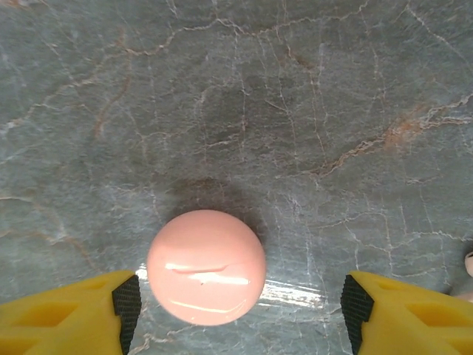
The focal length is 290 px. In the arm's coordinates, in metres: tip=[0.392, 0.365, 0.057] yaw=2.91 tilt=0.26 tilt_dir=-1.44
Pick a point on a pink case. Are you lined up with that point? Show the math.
Pink case: at (205, 266)
Spot straight below the gripper: (244, 258)
Gap right in the picture ≈ -0.015 m
Gap up in the picture ≈ -0.003 m
Picture right, in the arm's axes = (cos(yaw), sin(yaw)) = (cos(2.91), sin(2.91)) = (-0.973, 0.230)
Picture up, in the arm's axes = (-sin(yaw), cos(yaw)) = (-0.230, -0.973)
Move = gap right · picture right + gap up · picture up = -0.015 · (-0.973, 0.230) + (-0.003) · (-0.230, -0.973) = (0.015, -0.001) m
Goal = tip + move = (0.392, 0.365) + (0.015, -0.001) = (0.407, 0.364) m
Distance to move = √(0.015² + (-0.001)²) = 0.015 m
Lined up (within 0.02 m)? 0.015 < 0.02, so yes
